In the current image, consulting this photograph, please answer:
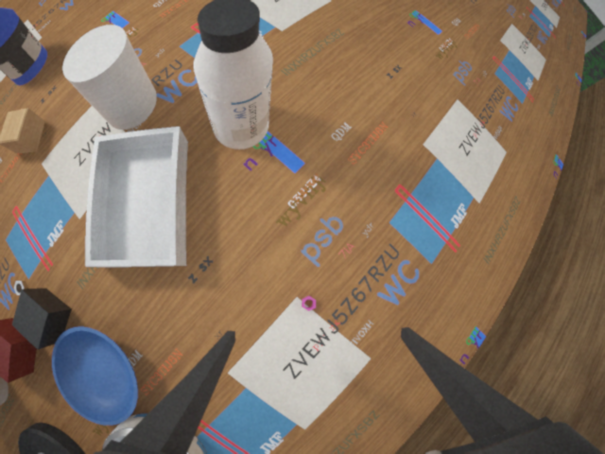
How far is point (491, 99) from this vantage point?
0.274 metres

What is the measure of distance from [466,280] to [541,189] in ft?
0.519

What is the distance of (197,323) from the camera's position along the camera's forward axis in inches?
8.09

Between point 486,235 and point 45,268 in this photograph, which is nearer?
point 45,268

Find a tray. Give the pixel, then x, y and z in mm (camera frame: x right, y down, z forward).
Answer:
(137,200), at (-128, -21, 209)

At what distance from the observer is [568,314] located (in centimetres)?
32.9

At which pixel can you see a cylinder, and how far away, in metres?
(111,77), 0.154 metres

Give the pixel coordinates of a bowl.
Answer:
(95,375)

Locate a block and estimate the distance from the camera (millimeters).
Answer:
(41, 317), 157 millimeters

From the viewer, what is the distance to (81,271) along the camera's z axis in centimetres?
19.7

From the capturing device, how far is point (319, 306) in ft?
0.719

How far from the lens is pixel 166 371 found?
0.645 ft

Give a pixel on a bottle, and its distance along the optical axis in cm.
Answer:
[234, 72], 13.7 cm

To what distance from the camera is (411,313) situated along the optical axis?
22.7 cm

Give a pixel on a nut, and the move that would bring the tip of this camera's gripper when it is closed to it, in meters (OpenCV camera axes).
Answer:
[311,307], offset (-0.002, 0.002, 0.066)

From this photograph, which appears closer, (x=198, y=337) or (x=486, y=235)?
(x=198, y=337)

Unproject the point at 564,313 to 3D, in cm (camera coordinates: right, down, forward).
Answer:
(41.7, 13.7, 33.7)

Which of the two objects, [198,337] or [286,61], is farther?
[286,61]

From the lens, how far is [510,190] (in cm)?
25.9

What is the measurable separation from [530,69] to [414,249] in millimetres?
340

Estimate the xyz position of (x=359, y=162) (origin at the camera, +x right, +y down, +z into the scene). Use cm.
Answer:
(4.7, -5.3, 23.9)

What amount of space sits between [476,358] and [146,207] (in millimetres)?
567

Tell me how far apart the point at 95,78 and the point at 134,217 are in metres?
0.107
